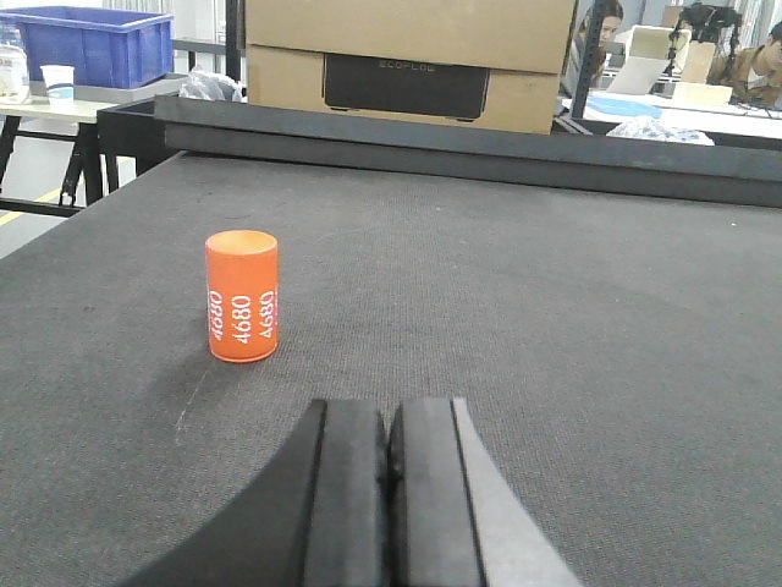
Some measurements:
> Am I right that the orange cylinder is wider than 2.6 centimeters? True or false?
true
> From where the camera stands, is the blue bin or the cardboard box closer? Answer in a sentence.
When the blue bin and the cardboard box are compared by distance to the camera, the closer is the cardboard box.
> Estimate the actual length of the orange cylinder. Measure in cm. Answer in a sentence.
The physical length of the orange cylinder comes to roughly 8.9 centimeters.
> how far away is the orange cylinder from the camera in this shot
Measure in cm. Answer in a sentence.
Seen from the camera, the orange cylinder lies at a depth of 39.0 centimeters.
